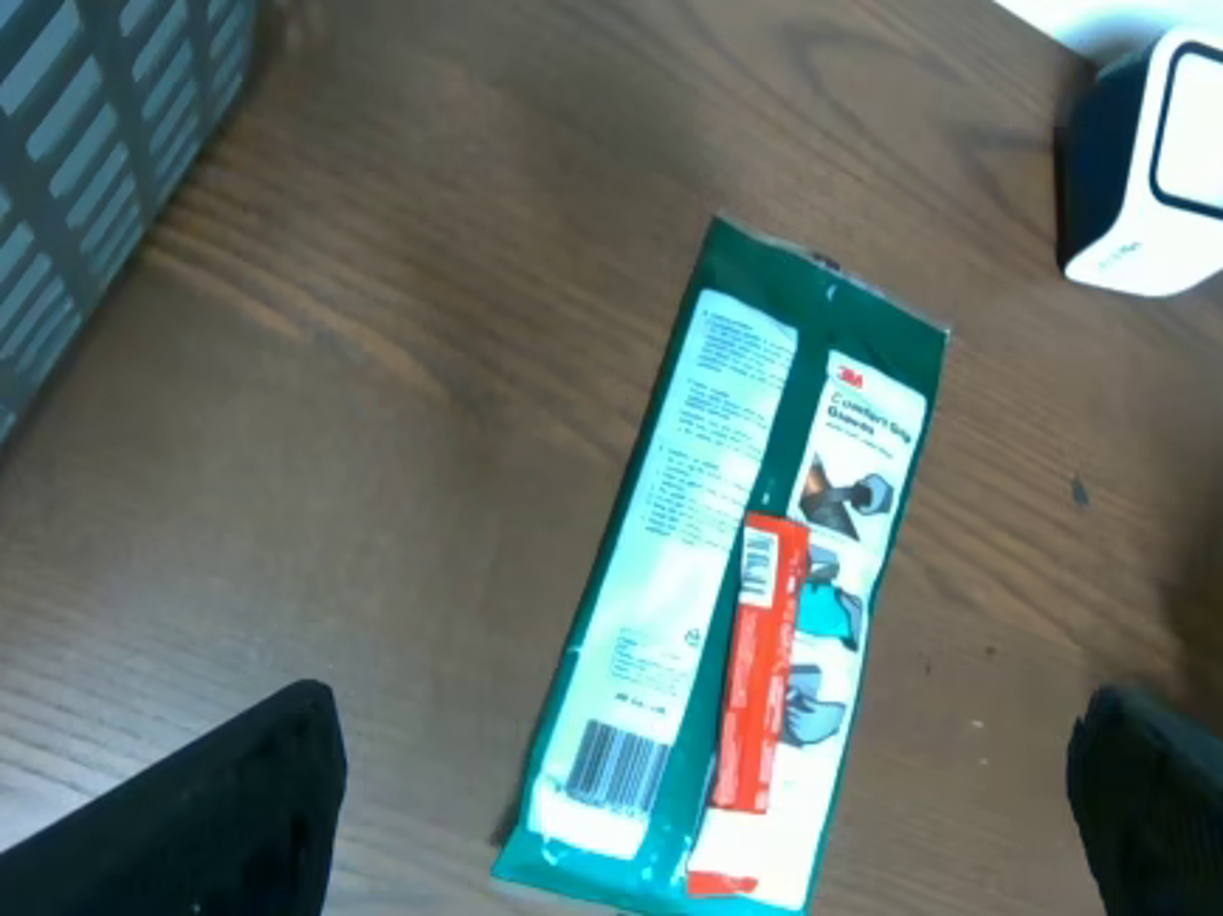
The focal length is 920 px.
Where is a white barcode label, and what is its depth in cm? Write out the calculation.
Pixel: (621, 759)
Edges: (575, 757), (658, 784)
Size in pixels = √((658 - 575)² + (784 - 757)²) = 87 px
Actual size ≈ 3.6 cm
Depth = focal length × actual size / size in pixels = 920 × 3.6 / 87 = 38.1 cm
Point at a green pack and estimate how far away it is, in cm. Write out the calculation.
Pixel: (801, 367)
Edges: (600, 545), (866, 631)
Size in pixels = √((866 - 600)² + (631 - 545)²) = 280 px
Actual size ≈ 12.8 cm
Depth = focal length × actual size / size in pixels = 920 × 12.8 / 280 = 42.1 cm
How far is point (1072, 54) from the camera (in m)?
0.558
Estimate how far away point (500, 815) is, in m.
0.358
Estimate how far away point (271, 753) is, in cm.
8.3
